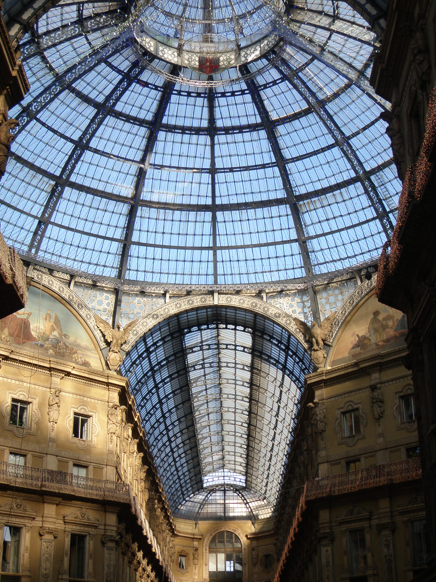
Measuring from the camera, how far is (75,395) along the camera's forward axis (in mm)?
45090

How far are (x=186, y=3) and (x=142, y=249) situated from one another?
56.9 feet

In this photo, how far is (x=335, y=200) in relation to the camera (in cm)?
5056

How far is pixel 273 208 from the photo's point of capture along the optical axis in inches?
2087

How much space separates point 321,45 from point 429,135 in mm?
26999

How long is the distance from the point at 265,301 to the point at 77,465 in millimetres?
17441

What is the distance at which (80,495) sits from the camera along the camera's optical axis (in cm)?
4158

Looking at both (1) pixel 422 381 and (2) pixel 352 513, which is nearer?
(1) pixel 422 381

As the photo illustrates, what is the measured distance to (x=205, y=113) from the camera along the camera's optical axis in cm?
5108

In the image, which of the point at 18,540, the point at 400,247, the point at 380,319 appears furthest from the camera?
the point at 380,319

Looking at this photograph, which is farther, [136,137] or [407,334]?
[136,137]

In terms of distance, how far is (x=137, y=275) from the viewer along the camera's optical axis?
173 feet

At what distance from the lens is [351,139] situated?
48191mm

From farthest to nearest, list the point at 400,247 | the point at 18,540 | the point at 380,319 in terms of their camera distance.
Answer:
the point at 380,319, the point at 18,540, the point at 400,247

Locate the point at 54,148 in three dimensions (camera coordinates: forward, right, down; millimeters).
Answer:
(47951, -10835, -9408)

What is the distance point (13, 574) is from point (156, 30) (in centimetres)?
3257

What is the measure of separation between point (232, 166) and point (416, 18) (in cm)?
3014

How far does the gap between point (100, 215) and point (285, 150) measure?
13.9 metres

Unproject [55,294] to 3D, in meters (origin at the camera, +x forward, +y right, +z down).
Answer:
(47.73, -10.64, 0.24)

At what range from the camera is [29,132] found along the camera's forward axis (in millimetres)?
45833

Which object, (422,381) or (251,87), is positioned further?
(251,87)

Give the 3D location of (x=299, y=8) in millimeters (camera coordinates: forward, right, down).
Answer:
(42542, 4800, -16638)

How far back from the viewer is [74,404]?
44.8 metres
